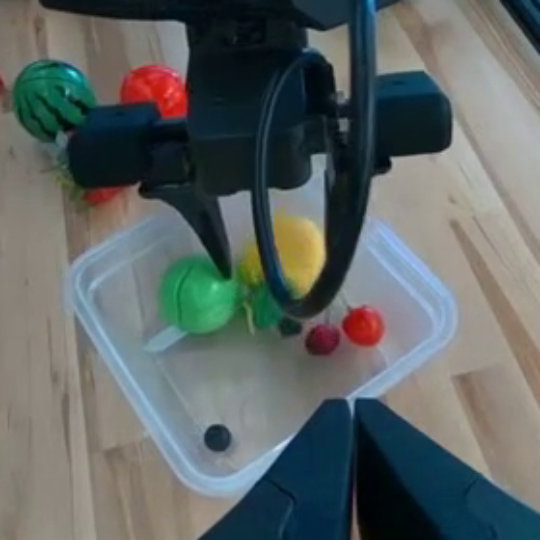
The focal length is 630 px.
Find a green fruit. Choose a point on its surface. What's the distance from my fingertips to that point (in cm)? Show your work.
Where the fingertips would meet: at (352, 425), depth: about 10.9 cm
Green fruit: at (51, 93), depth: about 45.7 cm
Forward = object depth - fingertip depth = 45.7 - 10.9 = 34.8 cm
Right of the fingertips: about -18.7 cm
Down from the fingertips: about -18.5 cm
Total distance = sqrt(forward^2 + right^2 + down^2) = sqrt(34.8^2 + (-18.7)^2 + (-18.5)^2) = 43.6 cm
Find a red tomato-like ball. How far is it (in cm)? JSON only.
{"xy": [155, 83], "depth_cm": 47.3}
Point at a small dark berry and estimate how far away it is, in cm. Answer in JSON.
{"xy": [218, 438], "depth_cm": 36.4}
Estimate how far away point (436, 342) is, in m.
0.38
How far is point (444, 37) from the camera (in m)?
0.54
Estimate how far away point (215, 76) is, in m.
0.27
